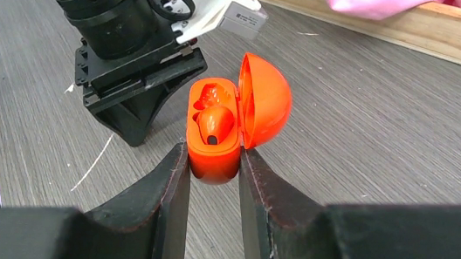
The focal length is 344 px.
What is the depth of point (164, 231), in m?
0.080
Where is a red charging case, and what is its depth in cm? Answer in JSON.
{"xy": [214, 159], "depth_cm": 12.2}
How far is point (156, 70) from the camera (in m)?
0.268
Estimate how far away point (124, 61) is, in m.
0.252
